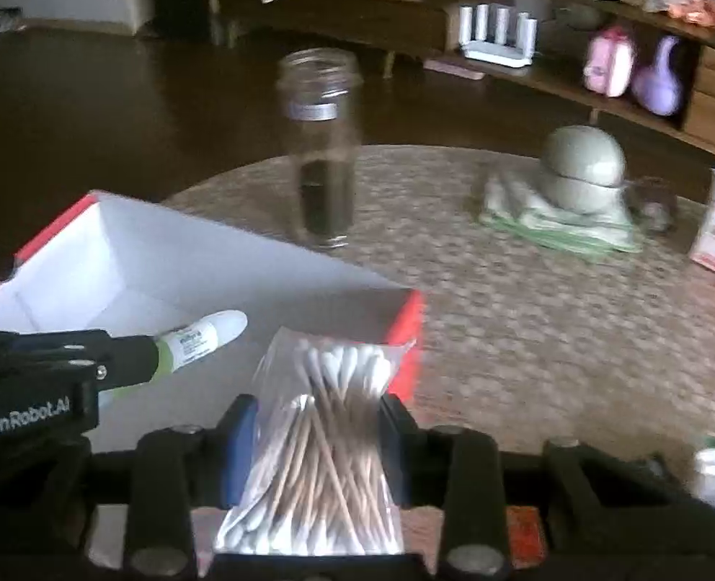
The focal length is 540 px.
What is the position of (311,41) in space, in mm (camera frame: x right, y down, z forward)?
(-202, -1146, 2291)

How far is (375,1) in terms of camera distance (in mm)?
1774

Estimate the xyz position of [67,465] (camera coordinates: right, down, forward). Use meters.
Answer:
(-0.047, 0.029, 0.076)

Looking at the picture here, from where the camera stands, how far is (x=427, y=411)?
37.5 cm

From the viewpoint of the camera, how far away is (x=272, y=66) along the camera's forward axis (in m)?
2.171

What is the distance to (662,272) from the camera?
478mm

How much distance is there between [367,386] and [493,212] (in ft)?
1.379

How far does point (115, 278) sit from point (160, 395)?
134 mm

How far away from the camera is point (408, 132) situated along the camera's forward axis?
170.1cm

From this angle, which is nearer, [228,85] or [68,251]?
[68,251]

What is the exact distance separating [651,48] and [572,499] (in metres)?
1.775

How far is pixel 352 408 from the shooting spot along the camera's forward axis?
0.456 feet

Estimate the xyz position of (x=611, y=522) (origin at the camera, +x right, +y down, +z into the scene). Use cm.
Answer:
(3.5, 3.1, 6.3)

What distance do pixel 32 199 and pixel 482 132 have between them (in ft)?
4.993

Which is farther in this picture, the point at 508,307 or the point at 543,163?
the point at 543,163

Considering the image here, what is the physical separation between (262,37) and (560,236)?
7.582ft

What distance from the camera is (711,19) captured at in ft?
4.030

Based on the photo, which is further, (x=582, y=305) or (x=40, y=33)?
(x=40, y=33)

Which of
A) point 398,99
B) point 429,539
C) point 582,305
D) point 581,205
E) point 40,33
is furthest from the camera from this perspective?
point 40,33

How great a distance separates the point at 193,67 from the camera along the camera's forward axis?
2.238 m

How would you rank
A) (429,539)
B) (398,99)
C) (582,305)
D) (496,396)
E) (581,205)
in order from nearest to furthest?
(429,539)
(496,396)
(582,305)
(581,205)
(398,99)

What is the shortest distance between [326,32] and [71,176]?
1132 millimetres

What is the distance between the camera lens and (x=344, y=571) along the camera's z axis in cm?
5.6
